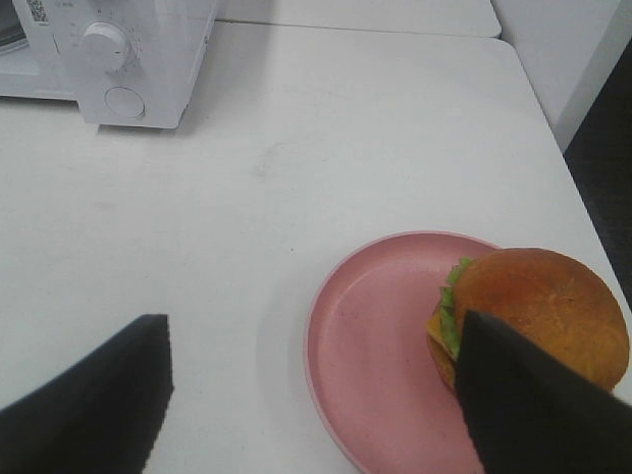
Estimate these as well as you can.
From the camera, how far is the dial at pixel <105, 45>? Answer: Approximately 419 mm.
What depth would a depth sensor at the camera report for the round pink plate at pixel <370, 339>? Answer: Maybe 380 mm.
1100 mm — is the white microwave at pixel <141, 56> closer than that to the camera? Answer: yes
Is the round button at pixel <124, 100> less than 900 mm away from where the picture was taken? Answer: yes
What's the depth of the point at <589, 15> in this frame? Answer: 504 mm from the camera.
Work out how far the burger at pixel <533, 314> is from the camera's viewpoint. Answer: I'd say 271 mm.
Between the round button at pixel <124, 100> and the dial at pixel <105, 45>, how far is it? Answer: Somewhere around 70 mm.
